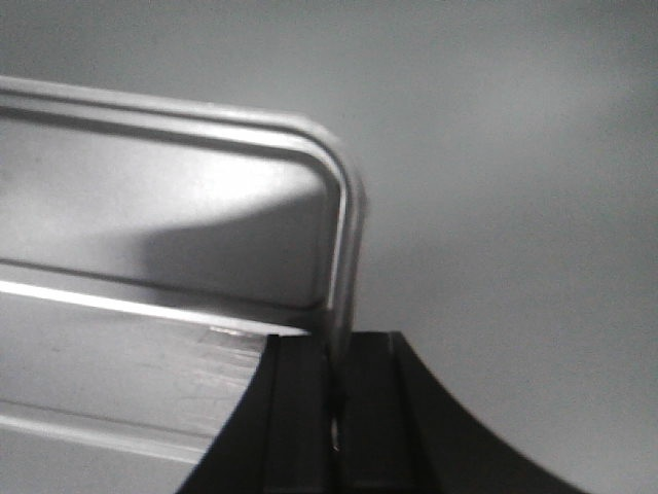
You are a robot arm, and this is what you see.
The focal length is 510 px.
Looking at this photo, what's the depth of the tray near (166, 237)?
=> 13.4 centimeters, roughly.
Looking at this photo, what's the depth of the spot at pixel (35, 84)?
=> 12.7 centimeters, roughly.
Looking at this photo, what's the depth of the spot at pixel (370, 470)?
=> 7.7 centimeters, roughly.
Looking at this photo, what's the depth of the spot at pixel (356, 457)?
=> 7.9 centimeters, roughly.
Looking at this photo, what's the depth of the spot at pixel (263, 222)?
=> 13.0 centimeters, roughly.
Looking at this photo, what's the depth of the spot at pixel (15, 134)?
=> 13.3 centimeters, roughly.
